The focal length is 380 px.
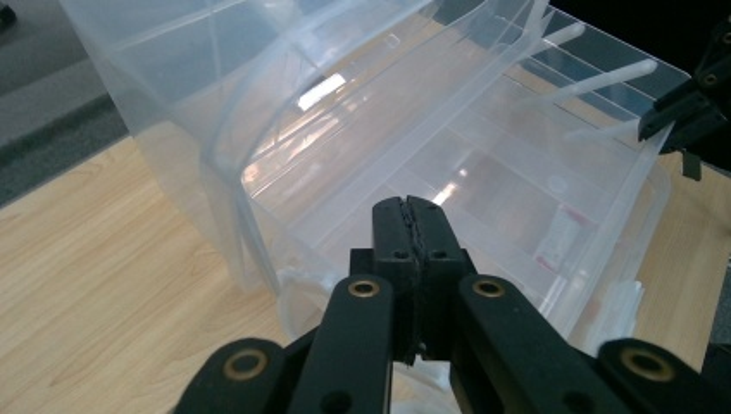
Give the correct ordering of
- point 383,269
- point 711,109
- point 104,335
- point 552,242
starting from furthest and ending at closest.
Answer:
point 552,242 → point 104,335 → point 711,109 → point 383,269

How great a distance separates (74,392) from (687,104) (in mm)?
471

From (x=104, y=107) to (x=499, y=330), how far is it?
1512mm

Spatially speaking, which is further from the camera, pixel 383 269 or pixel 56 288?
pixel 56 288

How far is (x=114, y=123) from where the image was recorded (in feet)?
3.945

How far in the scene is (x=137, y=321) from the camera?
1.050 ft

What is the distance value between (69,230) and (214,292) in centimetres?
15.8

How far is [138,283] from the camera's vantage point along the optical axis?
337 mm

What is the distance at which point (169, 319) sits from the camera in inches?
12.73

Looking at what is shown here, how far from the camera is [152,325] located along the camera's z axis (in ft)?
1.049

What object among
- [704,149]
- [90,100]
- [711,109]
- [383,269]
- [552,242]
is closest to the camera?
[383,269]

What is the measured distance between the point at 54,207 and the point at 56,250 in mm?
50

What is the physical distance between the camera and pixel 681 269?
0.395 meters

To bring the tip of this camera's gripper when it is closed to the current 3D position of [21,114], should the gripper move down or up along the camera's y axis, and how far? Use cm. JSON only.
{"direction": "up", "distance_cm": 30.2}

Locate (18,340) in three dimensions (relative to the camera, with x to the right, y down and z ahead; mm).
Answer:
(-283, 109, 303)

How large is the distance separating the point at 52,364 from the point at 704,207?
26.86 inches

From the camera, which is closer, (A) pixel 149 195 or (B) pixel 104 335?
(B) pixel 104 335

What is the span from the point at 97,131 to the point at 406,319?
4.645ft

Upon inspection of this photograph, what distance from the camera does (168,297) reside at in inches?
13.11

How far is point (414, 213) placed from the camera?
0.108 metres

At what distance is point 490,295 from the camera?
2.81 inches

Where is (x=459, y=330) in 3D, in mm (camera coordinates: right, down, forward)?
(19, 25, 77)

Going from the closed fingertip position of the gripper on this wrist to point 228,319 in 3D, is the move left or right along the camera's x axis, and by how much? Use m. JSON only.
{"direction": "left", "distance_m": 0.131}

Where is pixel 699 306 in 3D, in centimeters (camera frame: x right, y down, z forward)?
(33.5, 9.9, 37.4)

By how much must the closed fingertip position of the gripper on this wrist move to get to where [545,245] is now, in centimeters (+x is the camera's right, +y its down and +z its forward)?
(17.3, 3.2, 26.6)

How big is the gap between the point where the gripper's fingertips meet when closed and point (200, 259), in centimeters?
29.7

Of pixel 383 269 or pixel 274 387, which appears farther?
pixel 383 269
